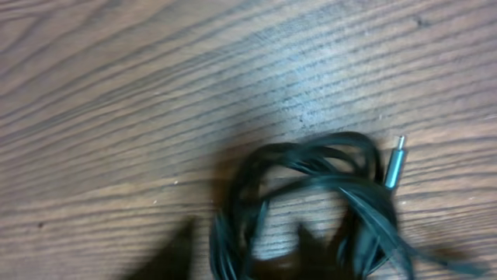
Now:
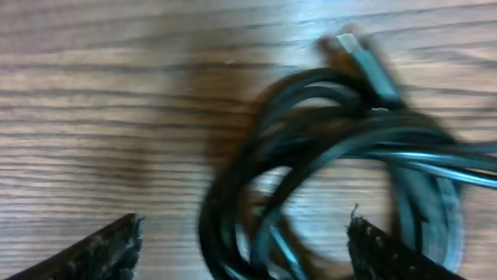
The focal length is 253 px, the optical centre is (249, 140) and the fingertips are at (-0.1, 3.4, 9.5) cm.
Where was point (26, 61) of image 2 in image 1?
[66, 201]
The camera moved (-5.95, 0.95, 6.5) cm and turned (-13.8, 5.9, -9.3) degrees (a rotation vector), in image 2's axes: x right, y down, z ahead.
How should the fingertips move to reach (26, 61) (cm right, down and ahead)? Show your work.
Match in image 1: (66, 201)
Lens distortion: small
Corrected for the turn = (66, 201) rotated by (13.8, -5.9, 9.3) degrees = (23, 107)
Disparity in y = 107 - 61 = 46 px
Pixels from centre = 107 - 140 = -33 px
Depth = (focal length * move down - pixels from centre * move ahead) / disparity = (253 * 0.95 - (-33) * 6.5) / 46 = (240.35 - (-214.5)) / 46 = 454.85 / 46 = 9.9 cm
Right of the camera = (x - centre x) * depth / focal length = (26 - 249) * 9.9 / 253 = -8.7 cm
Down from the camera = (y - centre y) * depth / focal length = (61 - 140) * 9.9 / 253 = -3.1 cm
Offset = (right, down, depth) - fingertips = (-8.7, -3.1, 9.9) - (-0.1, 3.4, 9.5) = (-8.6, -6.5, 0.4) cm
Would closing now pinch that exact spot? no
